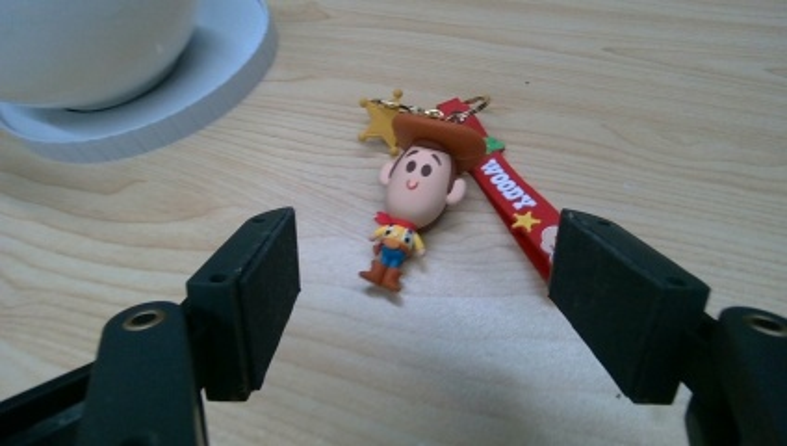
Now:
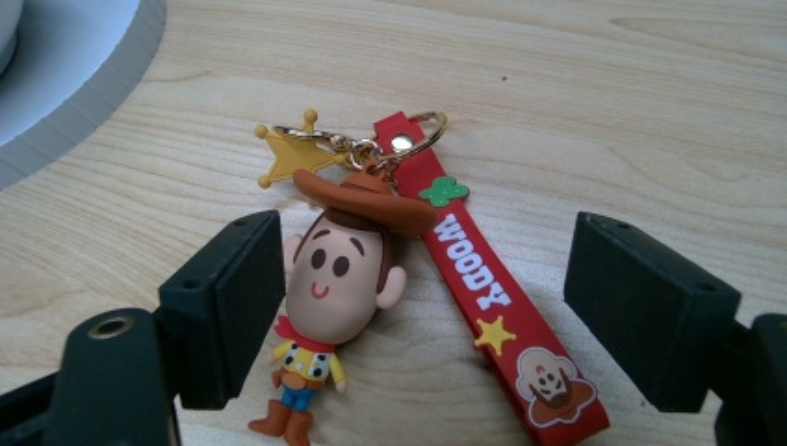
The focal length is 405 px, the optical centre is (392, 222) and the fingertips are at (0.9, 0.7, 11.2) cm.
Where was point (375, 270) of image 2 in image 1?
[447, 177]
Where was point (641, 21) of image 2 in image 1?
[624, 49]
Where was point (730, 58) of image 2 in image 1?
[687, 72]
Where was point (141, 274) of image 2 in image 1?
[271, 196]
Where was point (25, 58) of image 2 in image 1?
[187, 63]
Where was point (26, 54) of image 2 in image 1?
[188, 61]
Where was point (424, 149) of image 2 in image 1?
[474, 115]
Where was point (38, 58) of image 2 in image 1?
[196, 62]
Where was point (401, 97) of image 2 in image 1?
[454, 93]
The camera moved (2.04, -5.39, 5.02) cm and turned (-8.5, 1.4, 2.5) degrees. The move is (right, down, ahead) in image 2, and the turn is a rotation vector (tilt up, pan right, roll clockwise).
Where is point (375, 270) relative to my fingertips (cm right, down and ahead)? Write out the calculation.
Same point in image 1: (447, 177)
Lens distortion: small
Without the rotation = (447, 177) rotated by (8.5, -1.4, -2.5) degrees = (435, 113)
Parallax in y = 113 − 270 = -157 px
Pixels from centre = 113 − 222 = -109 px
Depth = (focal length × move down − pixels from centre × move ahead) / parallax = (405 × (-5.39) − (-109) × 5.02) / (-157) = (-2182.95 − (-547.18)) / (-157) = -1635.77 / (-157) = 10.4 cm
Right of the camera = (x − centre x) × depth / focal length = (375 − 392) × 10.4 / 405 = -0.4 cm
Down from the camera = (y − centre y) × depth / focal length = (270 − 222) × 10.4 / 405 = 1.2 cm
Offset = (right, down, depth) − fingertips = (-0.4, 1.2, 10.4) − (0.9, 0.7, 11.2) = (-1.3, 0.5, -0.8) cm
Would closing now pinch that exact spot? yes
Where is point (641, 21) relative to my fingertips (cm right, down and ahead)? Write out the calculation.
Same point in image 1: (624, 49)
Lens distortion: small
Without the rotation = (624, 49) rotated by (8.5, -1.4, -2.5) degrees = (620, -35)
Parallax in y = -35 − 21 = -56 px
Pixels from centre = -35 − 222 = -257 px
Depth = (focal length × move down − pixels from centre × move ahead) / parallax = (405 × (-5.39) − (-257) × 5.02) / (-56) = (-2182.95 − (-1290.14)) / (-56) = -892.81 / (-56) = 15.9 cm
Right of the camera ≈ 9.9 cm
Down from the camera ≈ -8.0 cm
Offset = (right, down, depth) − fingertips = (9.9, -8.0, 15.9) − (0.9, 0.7, 11.2) = (9.0, -8.7, 4.7) cm
Would closing now pinch that exact spot? no
